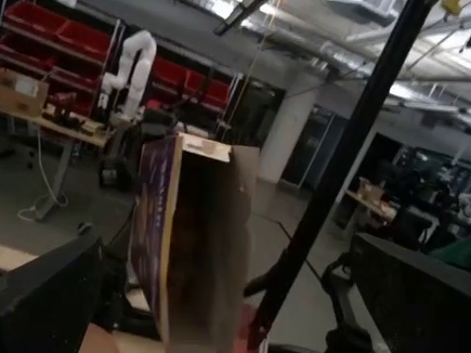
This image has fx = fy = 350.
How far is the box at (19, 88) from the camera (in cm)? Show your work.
Actual size ≈ 26.2 cm
Edges: (13, 111), (23, 75)
Size in pixels = √((23 - 13)² + (111 - 75)²) = 37 px
Depth = focal length · actual size / size in pixels = 350 · 26.2 / 37 = 247.8 cm
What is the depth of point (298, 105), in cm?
538.8
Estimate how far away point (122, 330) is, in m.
0.753
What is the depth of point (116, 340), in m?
0.724
